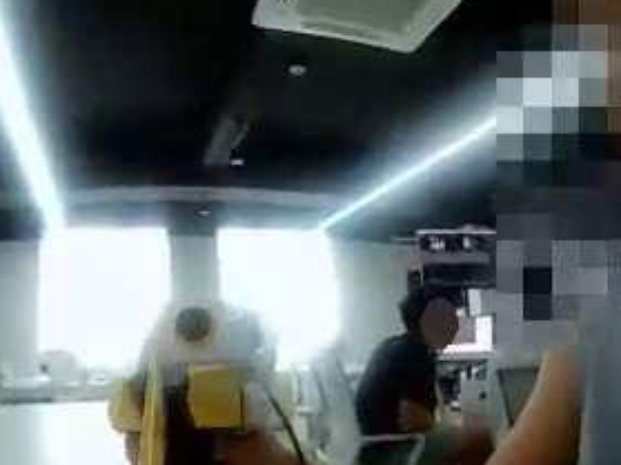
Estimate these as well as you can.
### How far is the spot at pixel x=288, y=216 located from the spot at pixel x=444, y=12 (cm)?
337 cm.

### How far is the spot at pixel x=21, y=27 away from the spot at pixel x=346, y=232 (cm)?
401 cm.

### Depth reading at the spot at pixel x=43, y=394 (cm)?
260 cm.

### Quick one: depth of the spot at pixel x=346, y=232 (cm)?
546 cm.

